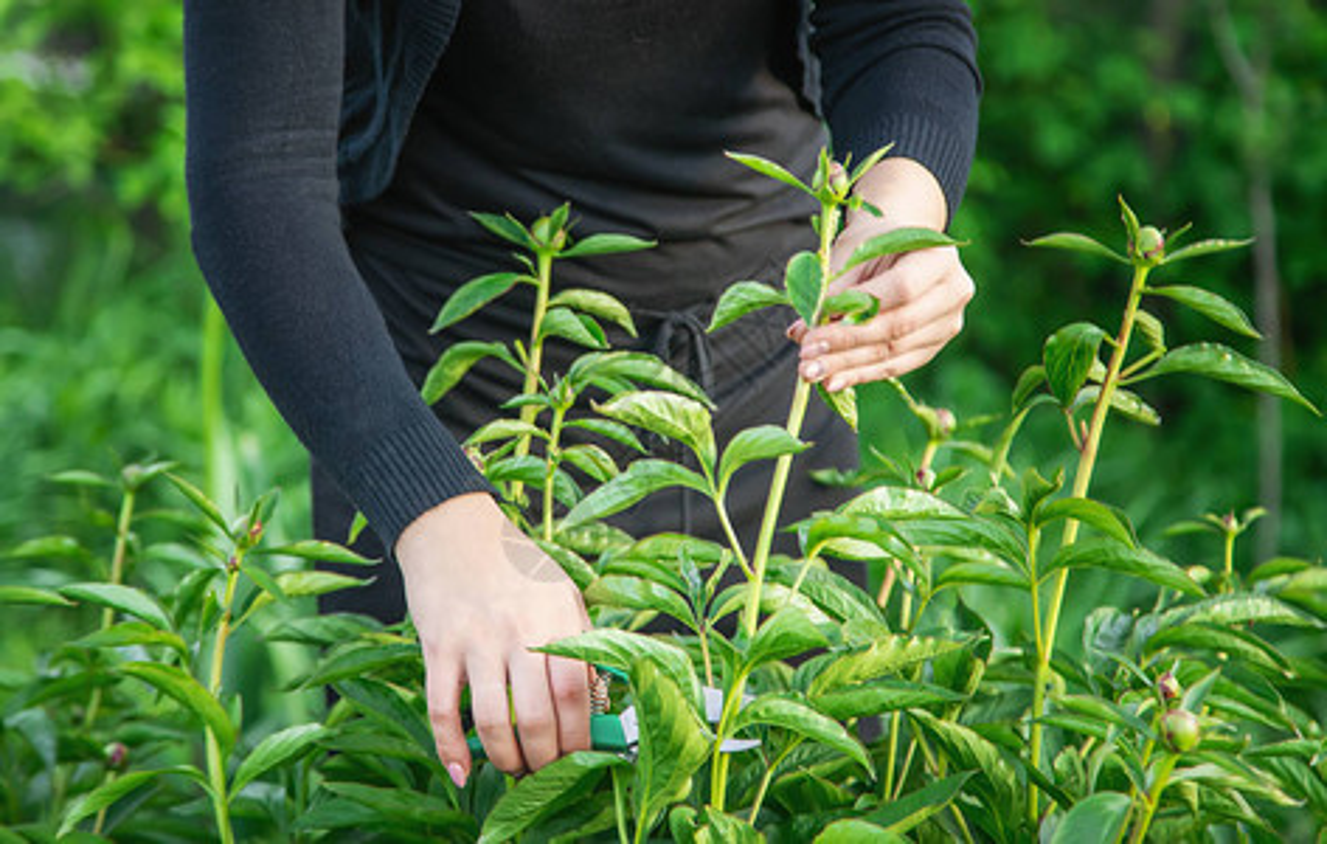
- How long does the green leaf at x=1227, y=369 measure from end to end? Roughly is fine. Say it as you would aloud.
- Nine centimetres
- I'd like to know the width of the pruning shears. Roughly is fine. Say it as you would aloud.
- Five centimetres
